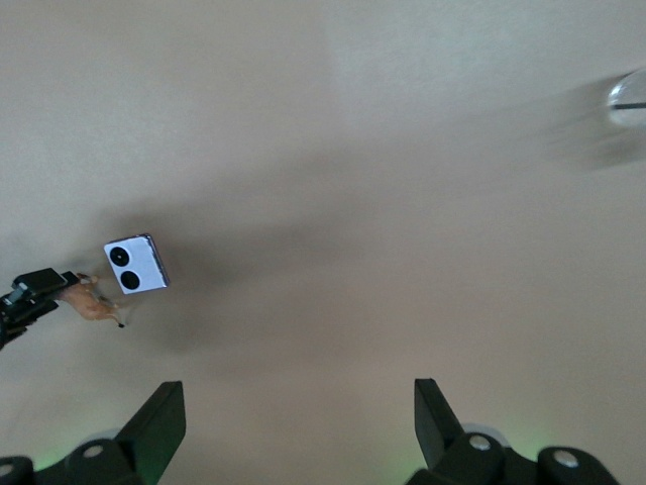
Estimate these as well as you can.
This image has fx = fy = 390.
Input: How far is the phone at (135, 266) away from the lion statue at (91, 302)?
Options: 0.183 m | 0.096 m
Output: 0.096 m
Input: How far from the camera would you say the lion statue at (91, 302) is?
Options: 1.074 m | 0.595 m
Output: 0.595 m
Input: The phone at (135, 266) is it farther from camera than the point at (115, 65)?
Options: Yes | No
Output: Yes
Input: depth of the point at (398, 67)
Options: 0.459 m | 0.791 m | 0.267 m
Output: 0.459 m
